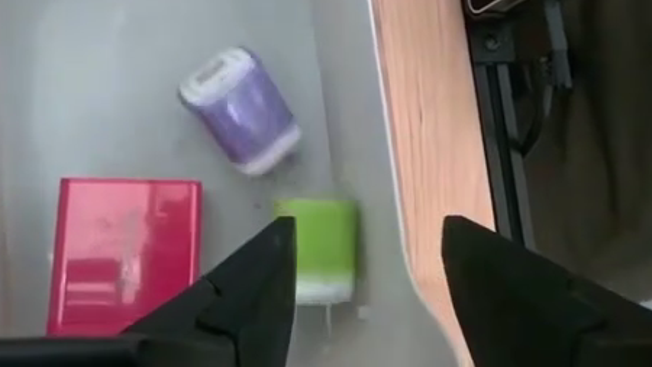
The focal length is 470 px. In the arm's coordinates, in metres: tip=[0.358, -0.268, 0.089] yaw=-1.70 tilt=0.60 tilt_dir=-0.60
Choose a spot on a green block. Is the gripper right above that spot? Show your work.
Green block: pixel (320, 244)
Going straight down, the gripper lands at: (303, 233)
Offset right in the picture ≈ 0.007 m
Offset up in the picture ≈ -0.004 m
Picture right, in the arm's axes = (cos(yaw), sin(yaw)) = (cos(-1.70), sin(-1.70)) = (-0.129, -0.992)
Picture up, in the arm's axes = (-sin(yaw), cos(yaw)) = (0.992, -0.129)
Move = offset right × picture right + offset up × picture up = 0.007 × (-0.129, -0.992) + (-0.004) × (0.992, -0.129) = (-0.005, -0.006) m
Goal = tip + move = (0.358, -0.268) + (-0.005, -0.006) = (0.353, -0.274) m
Distance to move = √((-0.005)² + (-0.006)²) = 0.008 m
Lined up (within 0.02 m)? 0.008 < 0.02, so yes
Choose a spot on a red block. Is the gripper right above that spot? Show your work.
Red block: pixel (128, 253)
Going straight down, the gripper lands at: (303, 233)
Offset right in the picture ≈ -0.058 m
Offset up in the picture ≈ -0.006 m
Picture right, in the arm's axes = (cos(yaw), sin(yaw)) = (cos(-1.70), sin(-1.70)) = (-0.129, -0.992)
Picture up, in the arm's axes = (-sin(yaw), cos(yaw)) = (0.992, -0.129)
Move = offset right × picture right + offset up × picture up = -0.058 × (-0.129, -0.992) + (-0.006) × (0.992, -0.129) = (0.002, 0.058) m
Goal = tip + move = (0.358, -0.268) + (0.002, 0.058) = (0.360, -0.210) m
Distance to move = √(0.002² + 0.058²) = 0.058 m
Lined up (within 0.02 m)? 0.058 ≥ 0.02, so no
